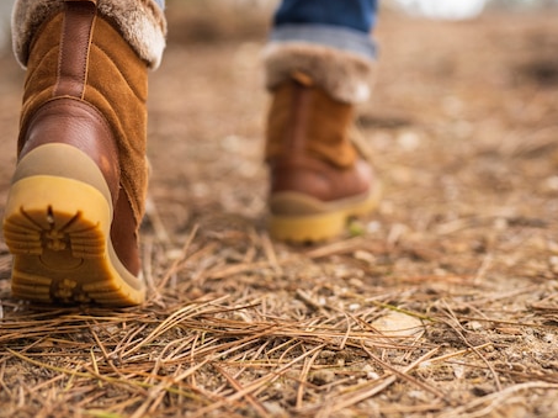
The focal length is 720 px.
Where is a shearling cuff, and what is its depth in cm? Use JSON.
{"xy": [109, 5], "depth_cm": 60.8}
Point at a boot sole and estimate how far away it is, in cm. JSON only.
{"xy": [64, 232], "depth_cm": 56.5}
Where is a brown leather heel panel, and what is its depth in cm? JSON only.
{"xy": [75, 135], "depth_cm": 58.6}
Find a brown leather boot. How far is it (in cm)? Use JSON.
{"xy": [78, 162], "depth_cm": 57.4}
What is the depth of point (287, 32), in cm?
84.3
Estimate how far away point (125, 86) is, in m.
0.63
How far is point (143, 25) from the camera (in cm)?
63.3
